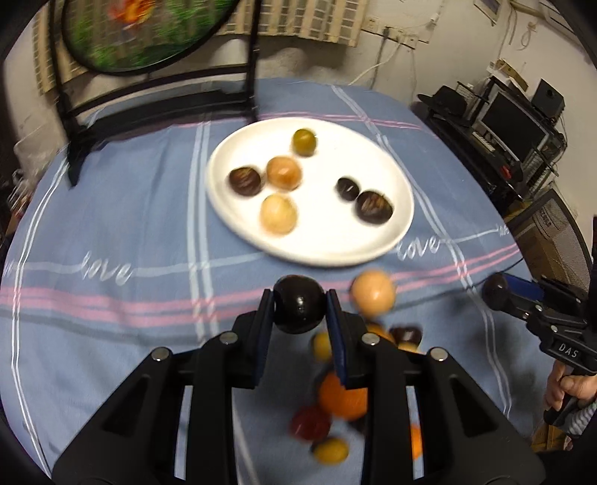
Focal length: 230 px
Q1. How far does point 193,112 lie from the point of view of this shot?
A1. Point 193,112 sits about 321 millimeters away.

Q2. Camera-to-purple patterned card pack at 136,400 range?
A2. I don't see any purple patterned card pack in this image.

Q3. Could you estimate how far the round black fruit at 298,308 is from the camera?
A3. Around 107 millimeters.

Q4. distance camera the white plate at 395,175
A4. Estimated at 297 millimeters.

